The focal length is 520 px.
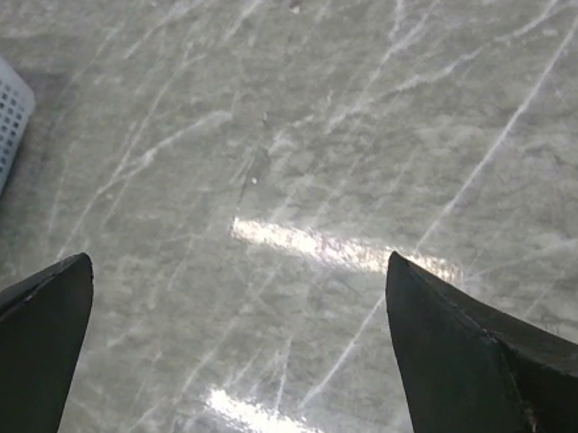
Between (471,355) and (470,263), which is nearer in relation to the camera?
(471,355)

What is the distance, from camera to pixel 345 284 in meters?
0.361

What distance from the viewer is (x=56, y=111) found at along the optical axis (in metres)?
0.557

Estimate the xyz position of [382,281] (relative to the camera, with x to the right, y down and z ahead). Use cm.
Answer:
(6.1, 4.3, 35.1)

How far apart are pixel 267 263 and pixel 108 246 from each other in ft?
0.544

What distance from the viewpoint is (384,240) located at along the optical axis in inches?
14.09

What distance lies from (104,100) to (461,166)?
363 mm

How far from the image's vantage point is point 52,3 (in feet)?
2.042

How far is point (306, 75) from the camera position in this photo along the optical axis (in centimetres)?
42.3

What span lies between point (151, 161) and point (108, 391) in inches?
8.00

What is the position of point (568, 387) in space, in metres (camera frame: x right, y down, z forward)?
(0.034, 0.021, 0.065)

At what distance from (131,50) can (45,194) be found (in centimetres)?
17.5

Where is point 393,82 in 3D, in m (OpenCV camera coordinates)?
(0.077, -0.099, 0.388)

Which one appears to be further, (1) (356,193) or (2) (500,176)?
(1) (356,193)

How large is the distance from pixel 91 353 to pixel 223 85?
0.263m

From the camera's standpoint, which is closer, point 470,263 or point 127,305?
point 470,263

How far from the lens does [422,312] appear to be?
0.118 m

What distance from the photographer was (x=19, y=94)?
0.540 meters

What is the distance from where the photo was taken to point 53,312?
119 mm

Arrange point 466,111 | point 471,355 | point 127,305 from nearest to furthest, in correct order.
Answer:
point 471,355
point 466,111
point 127,305

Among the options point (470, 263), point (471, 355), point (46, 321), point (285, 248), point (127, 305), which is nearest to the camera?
point (471, 355)

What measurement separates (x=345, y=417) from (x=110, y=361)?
209 mm

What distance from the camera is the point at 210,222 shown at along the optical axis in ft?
1.391
